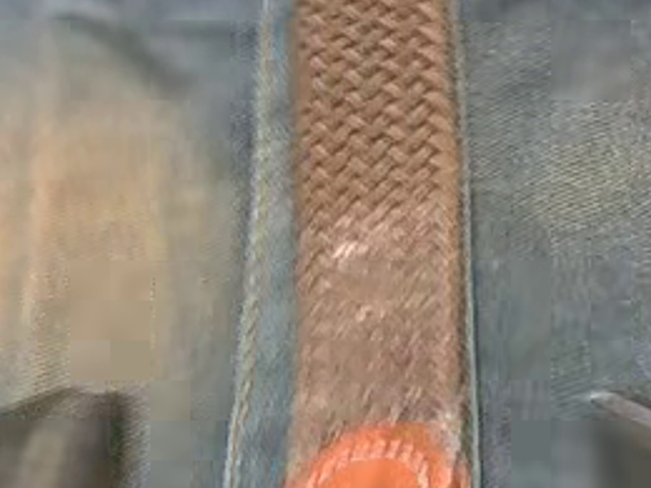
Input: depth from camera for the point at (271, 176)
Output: 17.5 cm
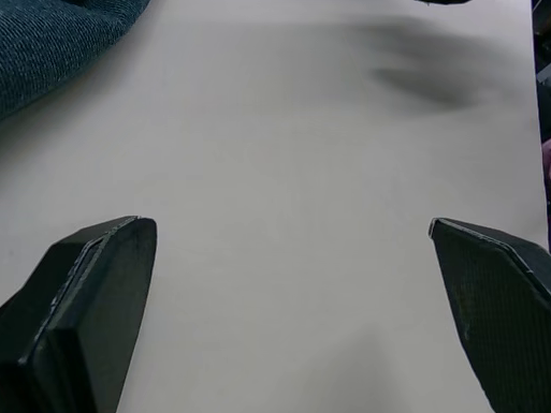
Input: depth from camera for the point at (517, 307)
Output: 6.8 cm
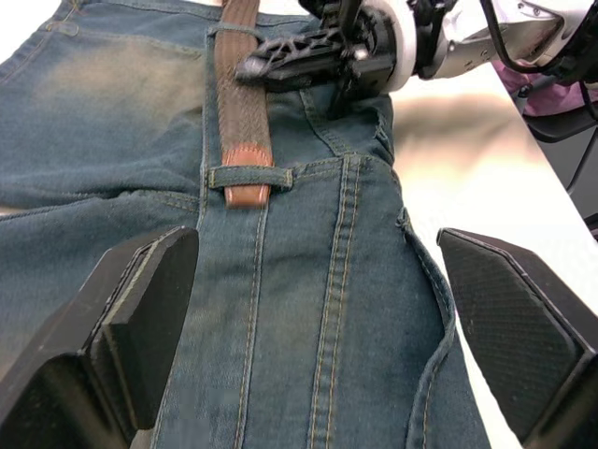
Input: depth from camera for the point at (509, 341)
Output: 7.3 cm
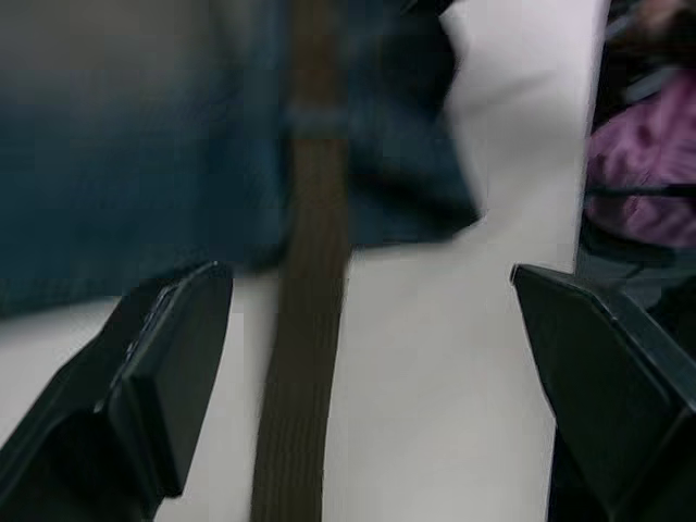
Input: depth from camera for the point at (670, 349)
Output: 6.3 cm
